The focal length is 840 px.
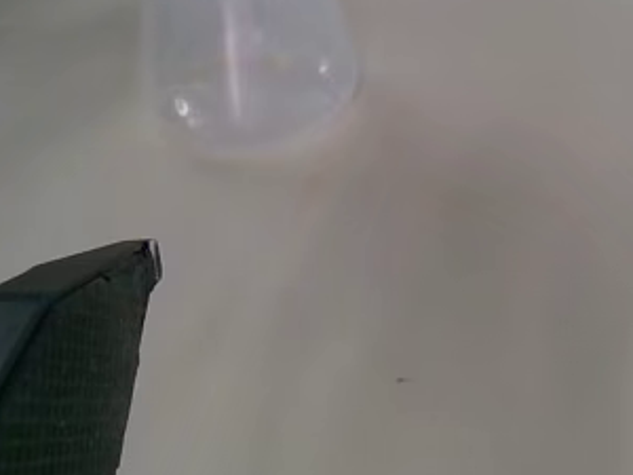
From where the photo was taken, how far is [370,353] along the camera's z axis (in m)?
0.23

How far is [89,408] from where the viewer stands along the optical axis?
83 millimetres

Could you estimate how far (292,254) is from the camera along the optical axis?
0.26m

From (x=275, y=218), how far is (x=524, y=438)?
0.11 metres

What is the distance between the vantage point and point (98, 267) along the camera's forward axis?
9.1 centimetres

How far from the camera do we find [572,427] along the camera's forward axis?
203 mm

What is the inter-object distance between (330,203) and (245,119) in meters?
0.04

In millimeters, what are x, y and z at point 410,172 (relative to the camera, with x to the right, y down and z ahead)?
(33, -23, 287)

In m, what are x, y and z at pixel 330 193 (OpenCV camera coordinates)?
(0.005, -0.015, 0.281)

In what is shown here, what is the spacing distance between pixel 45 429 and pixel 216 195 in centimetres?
21.4

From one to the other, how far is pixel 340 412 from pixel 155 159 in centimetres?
13.0

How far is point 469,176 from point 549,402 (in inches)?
3.80

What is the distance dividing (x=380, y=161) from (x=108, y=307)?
0.686 feet

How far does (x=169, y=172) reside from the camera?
0.971 feet

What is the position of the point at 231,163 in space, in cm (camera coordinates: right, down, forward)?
(-2.9, -2.6, 29.7)

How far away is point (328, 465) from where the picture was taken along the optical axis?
0.666 ft

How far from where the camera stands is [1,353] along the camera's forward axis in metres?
0.07

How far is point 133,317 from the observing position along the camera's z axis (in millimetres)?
100
